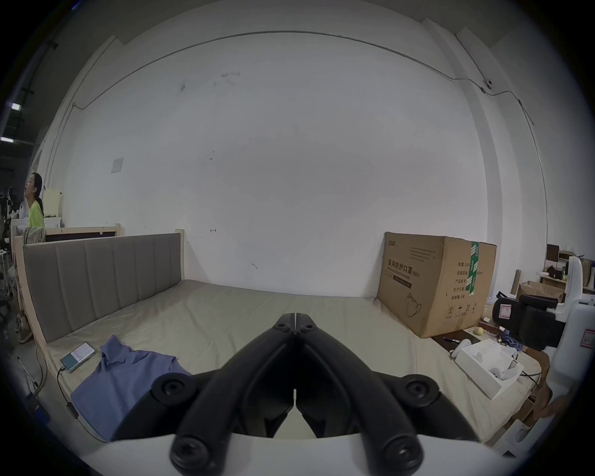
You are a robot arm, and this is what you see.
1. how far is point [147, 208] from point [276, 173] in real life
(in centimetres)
120.2 centimetres.
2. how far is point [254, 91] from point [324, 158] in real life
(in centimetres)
88.1 centimetres.
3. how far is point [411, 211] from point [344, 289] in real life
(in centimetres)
79.6 centimetres.
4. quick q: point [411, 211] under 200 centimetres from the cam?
Yes.
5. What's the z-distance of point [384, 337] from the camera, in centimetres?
68.2 centimetres.
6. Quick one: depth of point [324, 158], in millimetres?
1192 millimetres.
